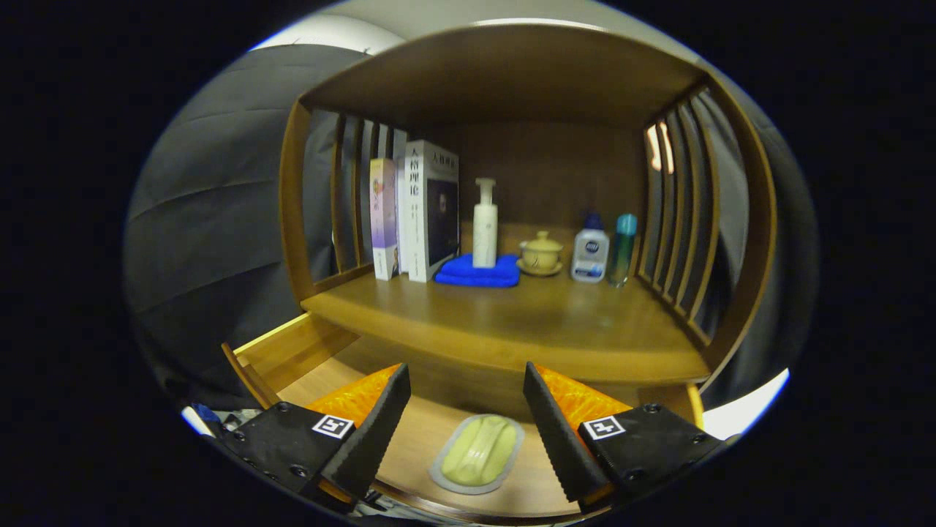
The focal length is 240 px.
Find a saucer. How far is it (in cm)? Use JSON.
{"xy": [550, 271], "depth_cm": 41.4}
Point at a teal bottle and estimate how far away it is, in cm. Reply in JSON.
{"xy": [625, 231], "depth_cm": 34.0}
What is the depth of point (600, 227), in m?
0.364
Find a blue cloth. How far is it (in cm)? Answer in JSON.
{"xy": [456, 273], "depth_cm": 38.8}
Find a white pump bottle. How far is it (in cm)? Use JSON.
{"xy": [485, 209], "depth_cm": 40.5}
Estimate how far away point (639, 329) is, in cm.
22.8
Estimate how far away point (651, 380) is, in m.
0.145
